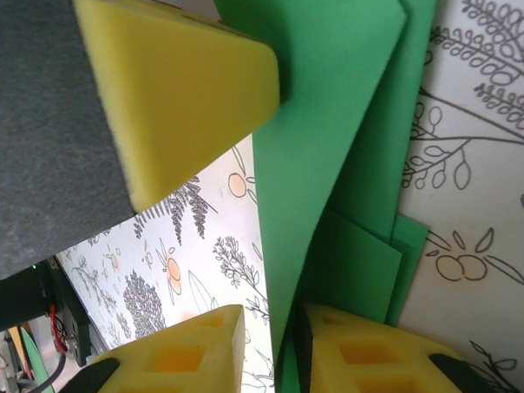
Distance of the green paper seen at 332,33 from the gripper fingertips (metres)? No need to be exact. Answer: Approximately 0.07 m.
